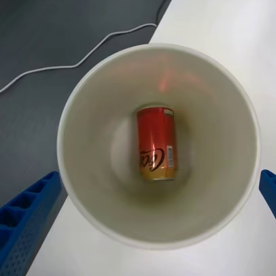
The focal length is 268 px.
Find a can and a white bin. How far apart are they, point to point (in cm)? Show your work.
Can: at (156, 143), depth ≈ 42.6 cm
White bin: at (74, 169), depth ≈ 27.5 cm
Gap in the image plane ≈ 8.2 cm
Depth gap = 42.6 − 27.5 = 15.1 cm
Total distance = √(gap in the image plane² + depth gap²) = √(8.2² + 15.1²) = 17.2 cm
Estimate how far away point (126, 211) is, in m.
0.326
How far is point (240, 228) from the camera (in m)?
0.480
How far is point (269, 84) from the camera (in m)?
0.560
